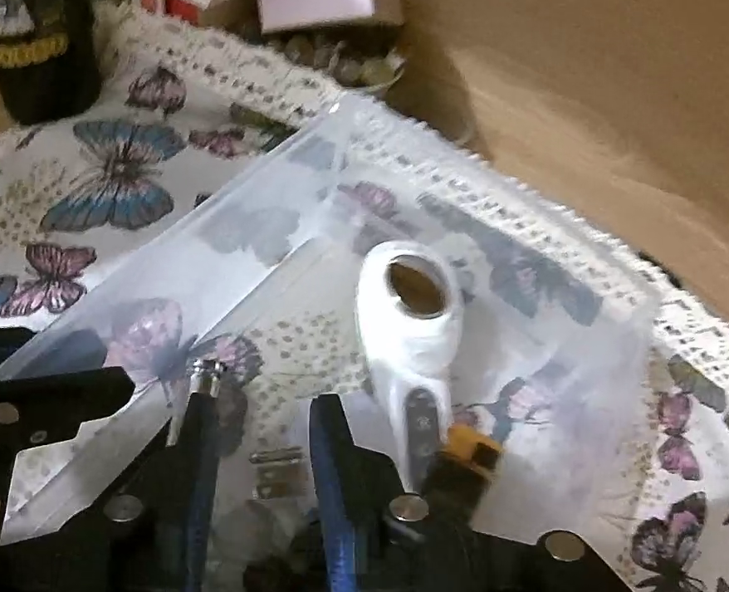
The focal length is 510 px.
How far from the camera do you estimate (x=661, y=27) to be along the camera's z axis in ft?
0.80

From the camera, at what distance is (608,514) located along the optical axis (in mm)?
211

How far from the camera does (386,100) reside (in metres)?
0.34

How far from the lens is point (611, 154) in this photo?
0.32 m

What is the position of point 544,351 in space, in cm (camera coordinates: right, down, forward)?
(9.4, 2.8, 25.3)

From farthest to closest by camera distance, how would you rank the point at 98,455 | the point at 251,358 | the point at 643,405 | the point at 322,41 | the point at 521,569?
the point at 322,41 > the point at 643,405 > the point at 251,358 > the point at 98,455 > the point at 521,569

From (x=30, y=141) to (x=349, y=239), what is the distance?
0.20m

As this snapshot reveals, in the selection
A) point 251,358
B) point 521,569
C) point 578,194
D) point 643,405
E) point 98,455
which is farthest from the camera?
point 578,194

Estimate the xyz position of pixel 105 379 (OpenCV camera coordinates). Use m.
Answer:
(-0.073, 0.025, 0.133)

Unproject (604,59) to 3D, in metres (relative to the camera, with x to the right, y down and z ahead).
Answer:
(0.160, -0.145, 0.276)

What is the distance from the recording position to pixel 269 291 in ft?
0.77

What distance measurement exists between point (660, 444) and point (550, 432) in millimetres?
76

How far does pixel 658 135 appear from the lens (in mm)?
291

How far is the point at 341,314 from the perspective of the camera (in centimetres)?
23.6

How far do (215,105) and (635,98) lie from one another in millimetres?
268

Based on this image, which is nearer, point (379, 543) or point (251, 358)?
point (379, 543)

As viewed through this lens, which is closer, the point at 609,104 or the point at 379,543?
the point at 379,543

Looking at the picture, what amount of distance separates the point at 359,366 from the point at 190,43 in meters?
0.21

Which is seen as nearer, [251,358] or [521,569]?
[521,569]

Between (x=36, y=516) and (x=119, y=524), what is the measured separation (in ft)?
0.41

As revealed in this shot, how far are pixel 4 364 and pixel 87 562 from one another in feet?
0.27

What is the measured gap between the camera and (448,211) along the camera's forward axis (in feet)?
0.94

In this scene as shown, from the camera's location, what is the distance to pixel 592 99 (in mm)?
298
